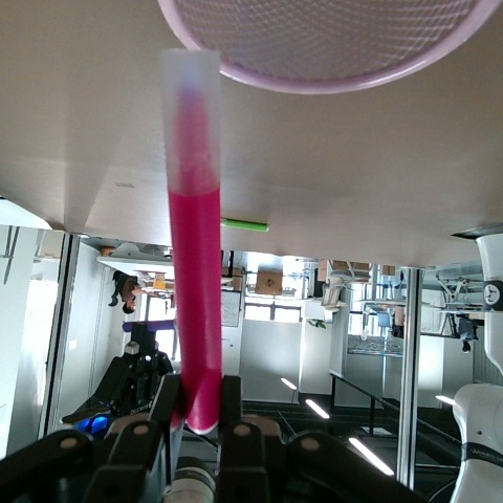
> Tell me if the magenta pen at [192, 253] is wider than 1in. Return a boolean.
false
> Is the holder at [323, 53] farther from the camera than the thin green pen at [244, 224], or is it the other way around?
thin green pen
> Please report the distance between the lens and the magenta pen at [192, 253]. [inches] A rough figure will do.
5
